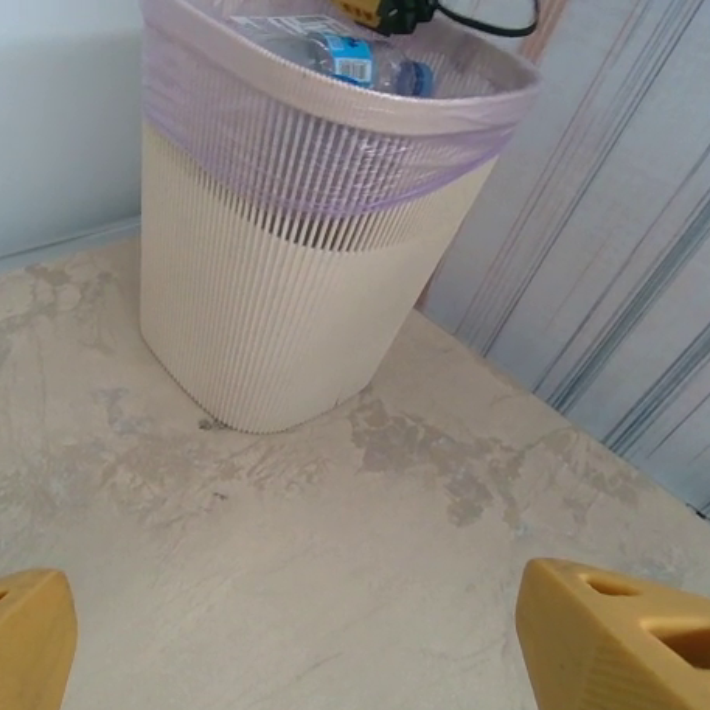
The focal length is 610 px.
Q1. What would it take, sideways and vertically, for the arm to point at the bottle at <345, 50> in inches?
A1. 1.5 in to the right, 3.4 in up.

Q2. Which way and how far, horizontally and vertically, to line the fingers up with the bin at <308, 194> in inches?
A2. 0.4 in to the right, 0.4 in up.

Q3. How far ahead of the fingertips, along the approach axis, is the bottle at <345, 50> in inches?
A3. 15.5 in.

Q4. If I'm looking through this camera, how far away is the bin at <308, 194> in inches?
A4. 13.5 in.

